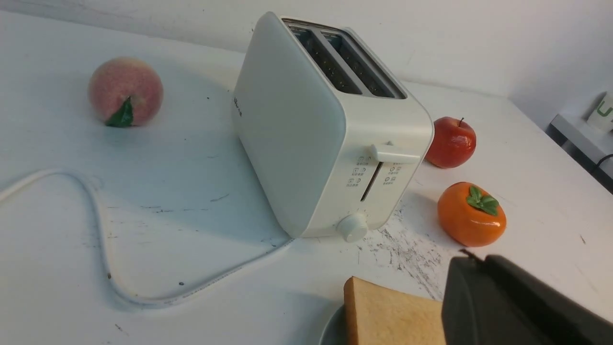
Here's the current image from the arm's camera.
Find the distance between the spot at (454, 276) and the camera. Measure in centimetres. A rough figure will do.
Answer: about 11 centimetres
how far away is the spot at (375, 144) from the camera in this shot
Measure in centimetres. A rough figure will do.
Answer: about 38 centimetres
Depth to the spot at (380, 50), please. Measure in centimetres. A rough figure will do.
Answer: about 88 centimetres
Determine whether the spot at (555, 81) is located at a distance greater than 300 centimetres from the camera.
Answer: no
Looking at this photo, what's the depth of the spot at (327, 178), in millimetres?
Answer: about 388 millimetres
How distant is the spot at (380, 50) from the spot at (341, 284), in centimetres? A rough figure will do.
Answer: about 58 centimetres
